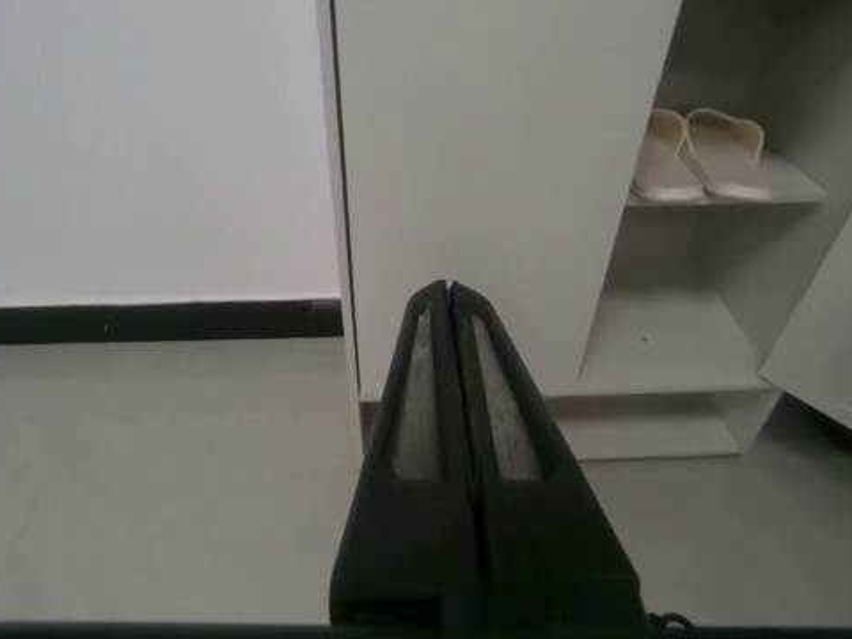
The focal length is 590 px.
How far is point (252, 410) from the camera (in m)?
0.874
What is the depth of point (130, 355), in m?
0.948
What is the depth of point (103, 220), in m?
0.841
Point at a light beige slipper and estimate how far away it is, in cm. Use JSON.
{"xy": [725, 139], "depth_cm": 67.9}
